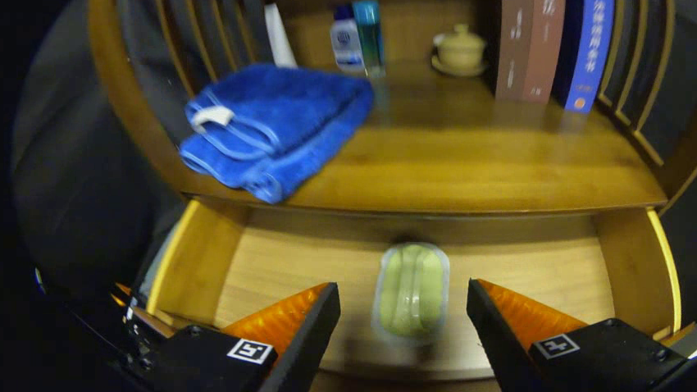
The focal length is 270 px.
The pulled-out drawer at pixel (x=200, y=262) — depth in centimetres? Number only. 28.3
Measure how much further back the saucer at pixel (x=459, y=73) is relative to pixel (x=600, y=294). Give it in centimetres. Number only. 13.8
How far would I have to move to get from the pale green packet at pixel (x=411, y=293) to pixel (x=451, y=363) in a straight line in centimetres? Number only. 9.9
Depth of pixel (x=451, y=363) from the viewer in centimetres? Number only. 20.1
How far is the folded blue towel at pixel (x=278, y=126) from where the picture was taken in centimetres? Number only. 21.9
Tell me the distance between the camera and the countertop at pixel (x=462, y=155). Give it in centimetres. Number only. 22.5
